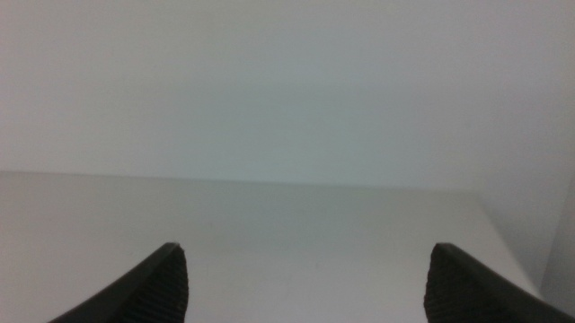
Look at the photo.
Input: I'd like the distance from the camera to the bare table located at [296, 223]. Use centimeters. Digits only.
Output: 54.9
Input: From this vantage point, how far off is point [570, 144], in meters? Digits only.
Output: 0.610
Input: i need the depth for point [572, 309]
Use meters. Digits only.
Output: 0.637
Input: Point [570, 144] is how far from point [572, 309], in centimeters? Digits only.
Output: 26.2
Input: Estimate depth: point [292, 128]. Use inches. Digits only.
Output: 25.1
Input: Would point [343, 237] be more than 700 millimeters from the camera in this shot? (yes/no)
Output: no
